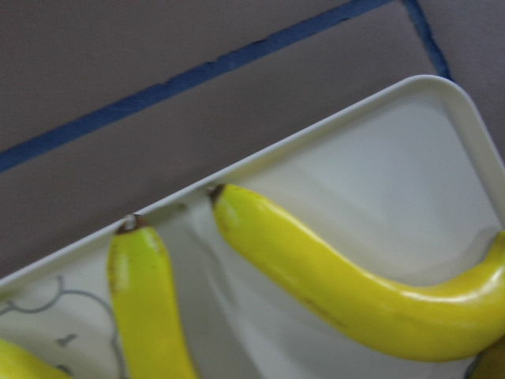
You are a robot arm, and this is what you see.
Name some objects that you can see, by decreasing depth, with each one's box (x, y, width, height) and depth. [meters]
- white tray: [0, 76, 505, 303], 0.230 m
- yellow banana: [210, 184, 295, 178], 0.197 m
- yellow banana: [108, 215, 89, 164], 0.174 m

